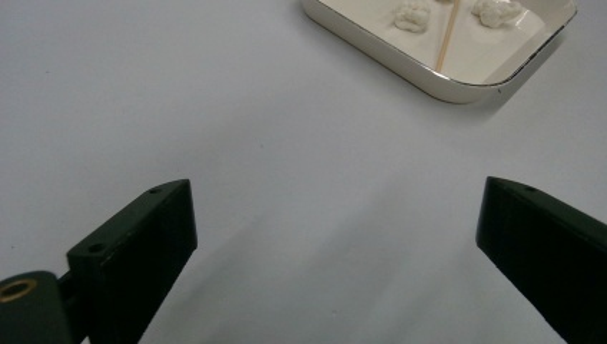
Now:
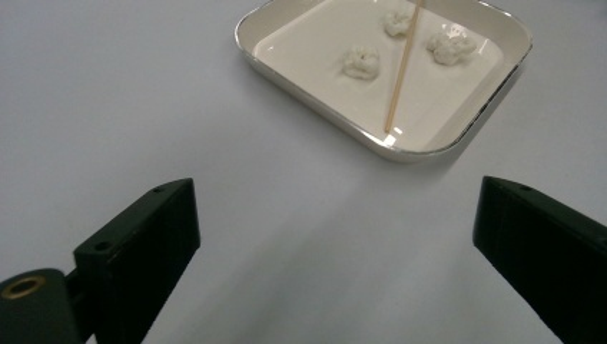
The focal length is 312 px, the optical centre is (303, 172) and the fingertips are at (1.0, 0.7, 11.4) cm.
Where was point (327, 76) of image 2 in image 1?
[378, 26]
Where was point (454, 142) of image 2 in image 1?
[506, 80]
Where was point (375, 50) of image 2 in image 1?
[426, 5]
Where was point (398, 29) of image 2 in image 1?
out of view
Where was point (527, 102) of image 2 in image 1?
[569, 65]
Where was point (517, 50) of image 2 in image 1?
[560, 18]
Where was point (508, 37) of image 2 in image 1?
[551, 8]
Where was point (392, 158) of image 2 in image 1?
[443, 95]
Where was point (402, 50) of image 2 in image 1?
[449, 12]
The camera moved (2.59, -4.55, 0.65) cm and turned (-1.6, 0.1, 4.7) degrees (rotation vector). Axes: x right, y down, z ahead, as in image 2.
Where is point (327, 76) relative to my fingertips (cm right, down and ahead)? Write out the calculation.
Same point in image 1: (378, 26)
Lens distortion: small
Without the rotation = (378, 26) rotated by (1.6, -0.1, -4.7) degrees = (366, 10)
Disparity in y = 10 − 76 = -66 px
Pixels from centre = 10 − 172 = -162 px
Depth = (focal length × move down − pixels from centre × move ahead) ÷ disparity = (312 × (-4.55) − (-162) × 0.65) ÷ (-66) = (-1419.6 − (-105.3)) ÷ (-66) = -1314.3 ÷ (-66) = 19.9 cm
Right of the camera = (x − centre x) × depth ÷ focal length = (327 − 303) × 19.9 ÷ 312 = 1.5 cm
Down from the camera = (y − centre y) × depth ÷ focal length = (76 − 172) × 19.9 ÷ 312 = -6.1 cm
From the fingertips = (right, down, depth) − fingertips = (1.5, -6.1, 19.9) − (1.0, 0.7, 11.4) = (0.5, -6.8, 8.5) cm
Between the fingers? no
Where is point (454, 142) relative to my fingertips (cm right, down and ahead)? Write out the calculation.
Same point in image 1: (506, 80)
Lens distortion: small
Without the rotation = (506, 80) rotated by (1.6, -0.1, -4.7) degrees = (498, 54)
Disparity in y = 54 − 142 = -88 px
Pixels from centre = 54 − 172 = -118 px
Depth = (focal length × move down − pixels from centre × move ahead) ÷ disparity = (312 × (-4.55) − (-118) × 0.65) ÷ (-88) = (-1419.6 − (-76.7)) ÷ (-88) = -1342.9 ÷ (-88) = 15.3 cm
Right of the camera = (x − centre x) × depth ÷ focal length = (454 − 303) × 15.3 ÷ 312 = 7.4 cm
Down from the camera = (y − centre y) × depth ÷ focal length = (142 − 172) × 15.3 ÷ 312 = -1.5 cm
From the fingertips = (right, down, depth) − fingertips = (7.4, -1.5, 15.3) − (1.0, 0.7, 11.4) = (6.4, -2.2, 3.9) cm
Between the fingers? no
